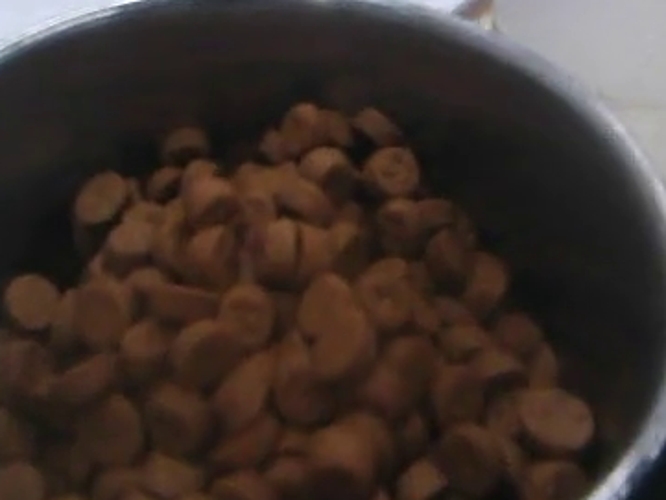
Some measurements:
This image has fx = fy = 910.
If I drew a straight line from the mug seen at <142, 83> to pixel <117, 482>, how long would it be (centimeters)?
approximately 5.4 centimeters
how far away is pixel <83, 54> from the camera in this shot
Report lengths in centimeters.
approximately 11.7 centimeters
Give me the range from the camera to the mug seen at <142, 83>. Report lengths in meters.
approximately 0.124 meters
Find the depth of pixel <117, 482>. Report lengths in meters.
approximately 0.097 meters
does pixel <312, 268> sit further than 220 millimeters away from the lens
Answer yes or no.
no
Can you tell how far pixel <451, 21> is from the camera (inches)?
approximately 4.6 inches
